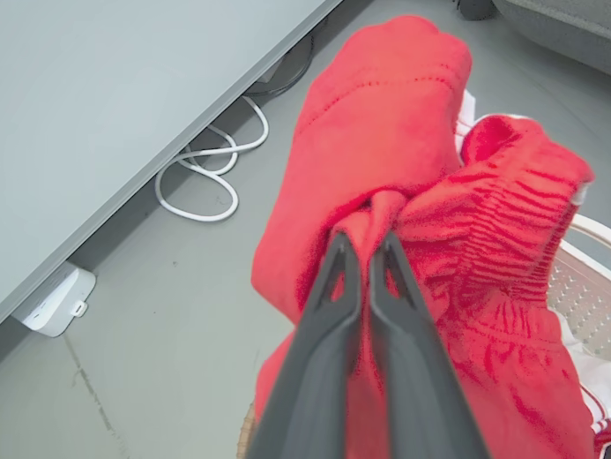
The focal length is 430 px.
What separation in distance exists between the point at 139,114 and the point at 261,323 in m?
0.288

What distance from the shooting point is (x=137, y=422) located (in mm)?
521

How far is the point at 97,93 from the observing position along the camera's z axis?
1.641ft

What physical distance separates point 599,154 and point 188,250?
0.529 metres

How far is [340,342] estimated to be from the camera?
0.236ft

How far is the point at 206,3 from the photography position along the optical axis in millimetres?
515

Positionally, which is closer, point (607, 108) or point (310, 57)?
point (607, 108)

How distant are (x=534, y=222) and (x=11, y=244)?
58.3 cm

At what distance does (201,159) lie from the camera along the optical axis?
0.666 metres

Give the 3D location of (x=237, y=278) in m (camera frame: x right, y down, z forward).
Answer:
(-0.082, 0.060, 0.555)

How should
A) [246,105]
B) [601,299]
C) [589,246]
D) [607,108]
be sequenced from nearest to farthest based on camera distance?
[601,299] → [589,246] → [607,108] → [246,105]

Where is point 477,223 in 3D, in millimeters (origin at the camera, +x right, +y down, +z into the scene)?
(42, -1, 101)

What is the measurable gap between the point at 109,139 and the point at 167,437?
1.123ft

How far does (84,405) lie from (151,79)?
0.394 m

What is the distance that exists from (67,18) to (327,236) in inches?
18.09

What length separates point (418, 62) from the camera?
0.113 metres

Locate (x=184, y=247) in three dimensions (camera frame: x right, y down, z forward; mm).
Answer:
(-159, 23, 609)

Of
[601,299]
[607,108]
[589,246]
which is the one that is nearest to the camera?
[601,299]

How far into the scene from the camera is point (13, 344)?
2.114 ft

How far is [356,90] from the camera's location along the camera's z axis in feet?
0.372

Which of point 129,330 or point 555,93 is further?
point 129,330

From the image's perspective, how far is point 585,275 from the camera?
290 mm

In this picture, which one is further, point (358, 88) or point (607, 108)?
point (607, 108)
